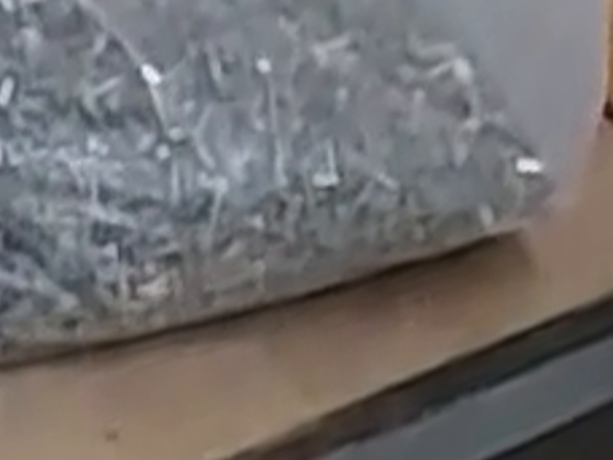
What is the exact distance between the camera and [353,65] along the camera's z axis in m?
0.41

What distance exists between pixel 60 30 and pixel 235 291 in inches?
2.53

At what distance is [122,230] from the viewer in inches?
15.24

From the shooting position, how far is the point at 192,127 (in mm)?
393

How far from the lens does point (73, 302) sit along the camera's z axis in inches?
15.28

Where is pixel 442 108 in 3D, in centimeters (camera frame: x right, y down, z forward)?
(2.8, -2.5, 41.4)

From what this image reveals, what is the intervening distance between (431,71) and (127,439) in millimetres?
103

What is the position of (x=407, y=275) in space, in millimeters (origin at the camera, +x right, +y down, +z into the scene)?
(22, 10, 432)

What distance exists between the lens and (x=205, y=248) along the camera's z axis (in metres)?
0.39

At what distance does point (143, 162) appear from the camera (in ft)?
1.28

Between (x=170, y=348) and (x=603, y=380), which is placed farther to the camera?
(x=603, y=380)

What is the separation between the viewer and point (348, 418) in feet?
1.33

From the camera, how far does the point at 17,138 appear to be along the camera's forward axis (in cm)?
38.8

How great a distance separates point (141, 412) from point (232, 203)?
1.80 inches

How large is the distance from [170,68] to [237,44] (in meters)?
0.02

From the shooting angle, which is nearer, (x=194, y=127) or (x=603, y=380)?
(x=194, y=127)

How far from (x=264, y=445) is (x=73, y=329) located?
0.04m

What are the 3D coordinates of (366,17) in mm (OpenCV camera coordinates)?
(13, -46, 426)

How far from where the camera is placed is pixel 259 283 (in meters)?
0.41

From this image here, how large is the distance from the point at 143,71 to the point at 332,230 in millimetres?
51
